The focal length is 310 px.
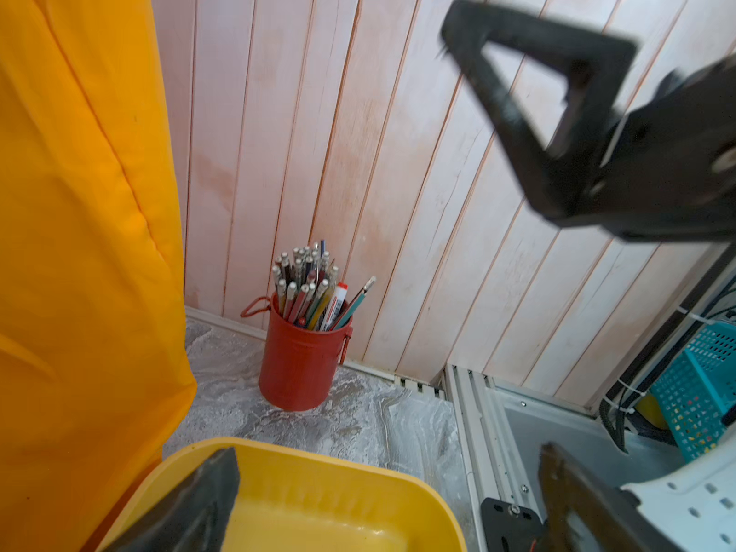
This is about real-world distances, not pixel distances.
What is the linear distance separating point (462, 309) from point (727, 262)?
14.31 inches

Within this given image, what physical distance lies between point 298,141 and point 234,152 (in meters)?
0.090

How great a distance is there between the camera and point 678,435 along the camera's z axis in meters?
0.455

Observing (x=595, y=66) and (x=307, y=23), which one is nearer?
(x=595, y=66)

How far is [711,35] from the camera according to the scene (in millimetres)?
337

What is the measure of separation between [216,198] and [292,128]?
5.79 inches

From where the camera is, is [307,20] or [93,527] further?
[307,20]

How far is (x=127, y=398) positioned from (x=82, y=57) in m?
0.186

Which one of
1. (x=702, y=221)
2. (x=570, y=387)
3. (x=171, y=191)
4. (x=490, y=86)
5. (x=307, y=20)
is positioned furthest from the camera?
(x=570, y=387)

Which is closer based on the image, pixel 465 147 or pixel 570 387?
pixel 465 147

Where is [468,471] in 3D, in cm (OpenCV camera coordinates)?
(12.6, 22.7, 37.2)

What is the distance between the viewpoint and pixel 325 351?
0.345 meters

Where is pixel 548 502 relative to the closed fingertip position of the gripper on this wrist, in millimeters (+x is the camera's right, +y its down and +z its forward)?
(46, 9, -10)

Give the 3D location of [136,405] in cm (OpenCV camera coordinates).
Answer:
(-16.0, 8.4, 22.4)

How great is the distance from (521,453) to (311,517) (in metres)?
0.296

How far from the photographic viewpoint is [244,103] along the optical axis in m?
0.412

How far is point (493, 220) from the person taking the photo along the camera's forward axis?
44.0 centimetres

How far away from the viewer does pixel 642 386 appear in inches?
18.63

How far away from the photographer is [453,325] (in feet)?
1.673

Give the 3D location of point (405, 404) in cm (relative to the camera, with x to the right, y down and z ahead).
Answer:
(5.4, 17.3, 43.8)

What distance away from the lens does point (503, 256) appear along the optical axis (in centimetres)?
46.0

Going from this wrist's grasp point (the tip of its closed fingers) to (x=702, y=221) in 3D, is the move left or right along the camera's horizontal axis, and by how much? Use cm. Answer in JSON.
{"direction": "right", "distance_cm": 9.4}

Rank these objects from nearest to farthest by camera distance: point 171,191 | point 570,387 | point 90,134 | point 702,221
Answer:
point 702,221 < point 90,134 < point 171,191 < point 570,387

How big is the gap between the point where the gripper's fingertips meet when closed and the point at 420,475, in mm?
310

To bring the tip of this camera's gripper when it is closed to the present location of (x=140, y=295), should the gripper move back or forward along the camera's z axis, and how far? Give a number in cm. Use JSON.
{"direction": "forward", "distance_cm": 9.6}

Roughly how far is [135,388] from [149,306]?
2.47 inches

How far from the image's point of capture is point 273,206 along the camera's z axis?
18.05 inches
